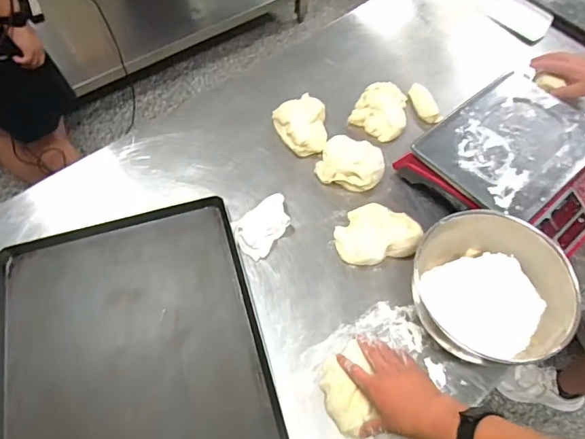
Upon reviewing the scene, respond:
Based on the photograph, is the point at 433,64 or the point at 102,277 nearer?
the point at 102,277

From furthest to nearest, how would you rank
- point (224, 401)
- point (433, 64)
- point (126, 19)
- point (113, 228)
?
point (126, 19), point (433, 64), point (113, 228), point (224, 401)

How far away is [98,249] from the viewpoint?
799 millimetres

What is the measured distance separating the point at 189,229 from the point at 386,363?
40.9 cm

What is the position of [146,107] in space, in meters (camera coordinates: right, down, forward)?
(-0.606, -0.464, 1.909)

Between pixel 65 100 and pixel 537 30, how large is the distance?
119.9 cm

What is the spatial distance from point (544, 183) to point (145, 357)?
2.256 feet

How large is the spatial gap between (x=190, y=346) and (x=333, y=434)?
0.250m

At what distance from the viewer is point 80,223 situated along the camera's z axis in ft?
2.747

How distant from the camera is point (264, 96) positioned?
965 mm

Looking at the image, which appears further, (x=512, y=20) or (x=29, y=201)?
(x=512, y=20)

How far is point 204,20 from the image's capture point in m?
2.463

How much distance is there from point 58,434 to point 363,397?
43.2 centimetres

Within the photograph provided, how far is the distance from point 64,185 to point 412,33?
83.1 cm

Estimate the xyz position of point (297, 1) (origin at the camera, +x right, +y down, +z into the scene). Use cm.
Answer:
(2.2, -99.1, 209.3)

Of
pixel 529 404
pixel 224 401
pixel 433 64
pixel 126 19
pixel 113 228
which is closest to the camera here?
pixel 224 401

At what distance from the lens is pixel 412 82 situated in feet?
3.315

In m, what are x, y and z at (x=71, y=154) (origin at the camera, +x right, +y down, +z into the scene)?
(-0.678, -0.199, 1.413)

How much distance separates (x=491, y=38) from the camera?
1.061 m

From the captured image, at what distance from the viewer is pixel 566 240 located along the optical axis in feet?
2.456

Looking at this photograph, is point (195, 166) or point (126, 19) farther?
point (126, 19)

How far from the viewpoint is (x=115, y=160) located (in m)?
0.917

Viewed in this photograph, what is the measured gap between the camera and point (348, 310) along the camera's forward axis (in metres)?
0.753
